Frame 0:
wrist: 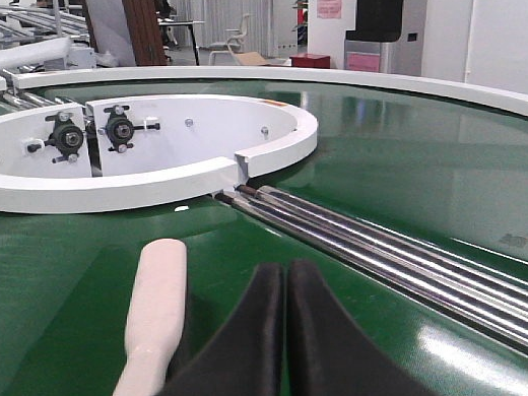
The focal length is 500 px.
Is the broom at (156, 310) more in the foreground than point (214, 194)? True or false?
true
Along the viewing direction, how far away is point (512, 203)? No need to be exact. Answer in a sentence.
Point (512, 203) lies at roughly 627 mm from the camera.
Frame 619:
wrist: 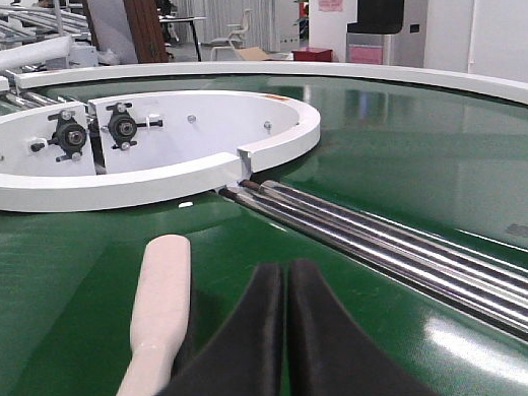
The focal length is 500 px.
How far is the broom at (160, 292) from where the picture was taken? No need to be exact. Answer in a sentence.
The range from the camera to the broom at (160, 292) is 355 mm.
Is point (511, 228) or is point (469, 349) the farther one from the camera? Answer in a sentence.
Looking at point (511, 228) and point (469, 349), the one further back is point (511, 228).
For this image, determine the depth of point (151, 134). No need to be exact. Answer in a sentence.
From the look of it, point (151, 134) is 1142 mm from the camera.
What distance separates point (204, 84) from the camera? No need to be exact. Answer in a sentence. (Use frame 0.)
The camera's distance to point (204, 84) comes out to 1571 mm.
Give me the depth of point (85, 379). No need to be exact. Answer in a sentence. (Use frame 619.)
The camera sees point (85, 379) at a depth of 363 mm.
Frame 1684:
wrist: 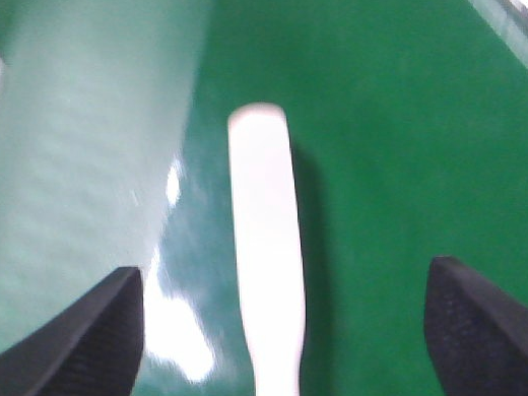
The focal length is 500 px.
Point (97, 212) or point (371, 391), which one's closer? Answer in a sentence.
In the depth comparison of point (371, 391) and point (97, 212), the closer one is point (371, 391).
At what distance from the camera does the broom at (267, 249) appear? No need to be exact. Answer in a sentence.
Along the camera's viewing axis, the broom at (267, 249) is 291 mm out.
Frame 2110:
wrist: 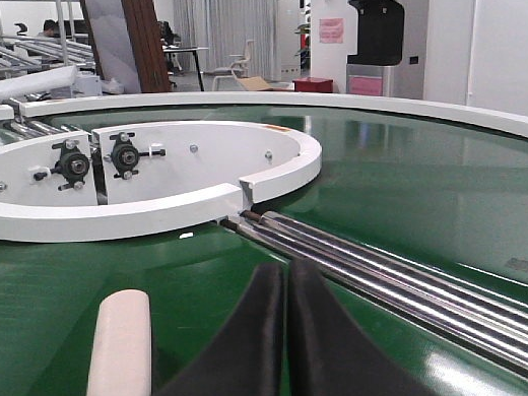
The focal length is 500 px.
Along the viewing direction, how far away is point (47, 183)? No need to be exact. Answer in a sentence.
Measured from the camera, point (47, 183) is 1013 mm away.
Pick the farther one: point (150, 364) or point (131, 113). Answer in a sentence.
Of point (150, 364) and point (131, 113), the more remote from the camera is point (131, 113).
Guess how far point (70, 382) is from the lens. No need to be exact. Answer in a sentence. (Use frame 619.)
The range from the camera to point (70, 382) is 361 mm.
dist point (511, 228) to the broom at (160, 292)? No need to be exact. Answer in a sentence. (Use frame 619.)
Measured in 3D, the distance from point (511, 228) to the broom at (160, 292) is 389 mm.
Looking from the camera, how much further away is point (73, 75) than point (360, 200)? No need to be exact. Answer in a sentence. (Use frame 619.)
Seen from the camera, point (73, 75) lies further off than point (360, 200) by about 904 mm.
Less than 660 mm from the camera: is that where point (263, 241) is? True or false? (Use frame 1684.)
true
